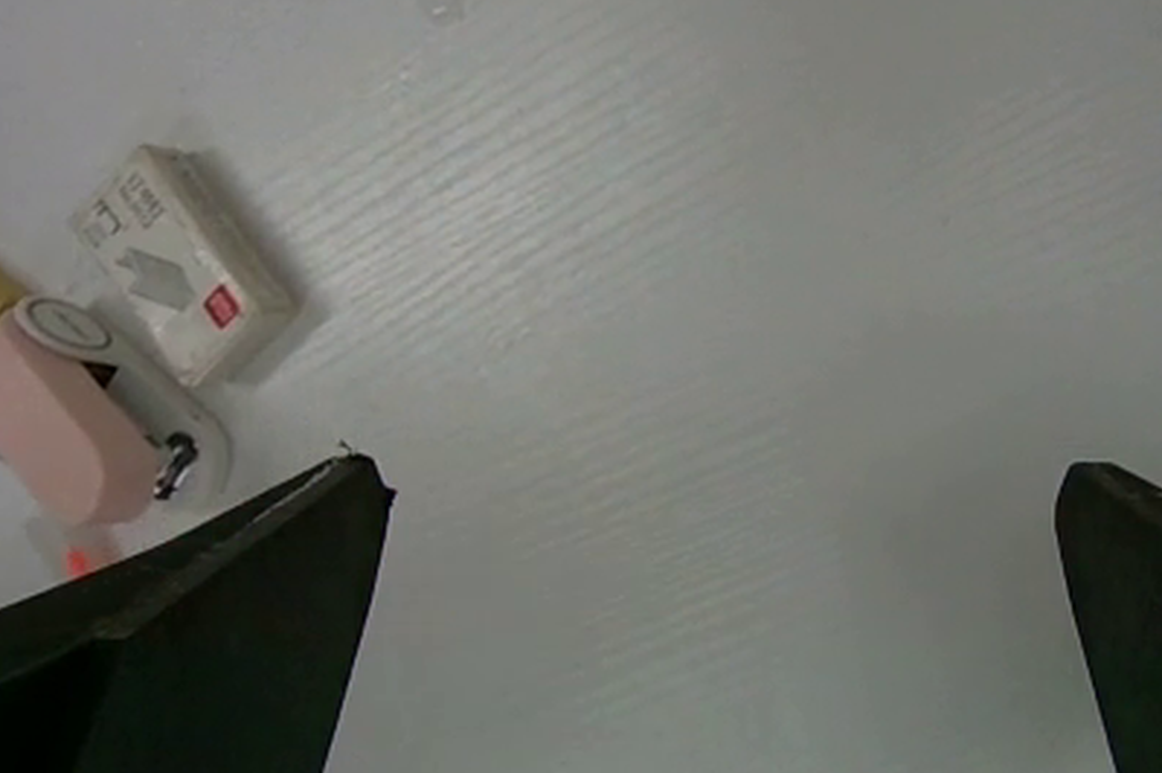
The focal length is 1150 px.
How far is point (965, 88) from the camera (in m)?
0.25
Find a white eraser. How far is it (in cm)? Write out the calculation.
Pixel: (196, 286)
Edge pixels: (116, 176), (248, 356)
Span in pixels = √((248 - 116)² + (356 - 176)²) = 223 px
Physical span ≈ 5.5 cm
Depth = focal length · physical span / span in pixels = 1150 · 5.5 / 223 = 28.4 cm
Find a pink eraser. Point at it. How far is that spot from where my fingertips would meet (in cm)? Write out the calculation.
Where the fingertips would meet: at (713, 487), depth ≈ 14.9 cm
Pink eraser: at (79, 454), depth ≈ 25.7 cm
Ahead = object depth - fingertip depth = 25.7 - 14.9 = 10.8 cm
Right of the fingertips ≈ -14.3 cm
Down from the fingertips ≈ 0.8 cm
Straight-line distance = √(ahead² + right² + down²) = √(10.8² + (-14.3)² + 0.8²) = 17.9 cm
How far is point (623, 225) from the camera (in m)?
0.27
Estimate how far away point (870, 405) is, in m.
0.25
